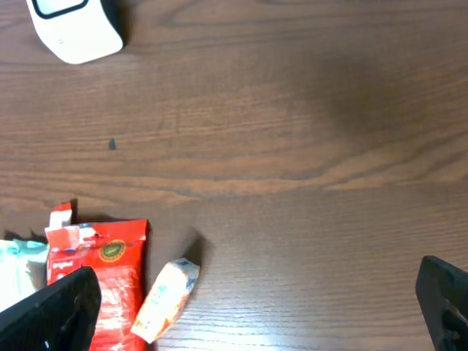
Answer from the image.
Q1. Next target the white scanner at (x=76, y=23): what gripper-frame move gets the fingertips there, in cm? Roughly is fine.
A1. 21 left; 8 up; 34 forward

Q2. How far is it, along the gripper's heading, from the fingertips to the red snack bag at (x=98, y=245), in cm? Roughly is fine.
A2. 21

Q3. Which way should I jog the tool to line it up with the red snack bag at (x=98, y=245), left or right?
A3. left

Q4. By how much should the gripper move forward to bring its tips level with the small orange-and-white packet at (x=176, y=279), in cm? Roughly is fine.
A4. 16

